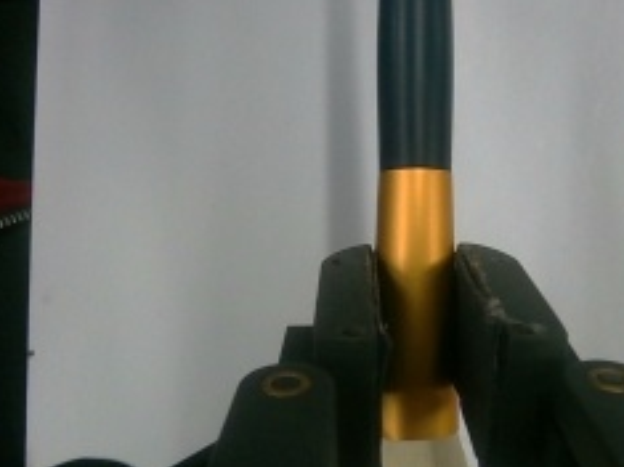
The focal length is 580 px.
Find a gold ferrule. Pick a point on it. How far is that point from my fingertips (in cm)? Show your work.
Where the fingertips would meet: at (419, 346), depth ≈ 11.2 cm
Gold ferrule: at (415, 189), depth ≈ 8.6 cm
Ahead = object depth - fingertip depth = 8.6 - 11.2 = -2.6 cm
Right of the fingertips ≈ -0.3 cm
Down from the fingertips ≈ -2.5 cm
Total distance = √(ahead² + right² + down²) = √((-2.6)² + (-0.3)² + (-2.5)²) = 3.6 cm
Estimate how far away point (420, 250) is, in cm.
8.7
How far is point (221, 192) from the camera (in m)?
0.20
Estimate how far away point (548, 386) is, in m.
0.07
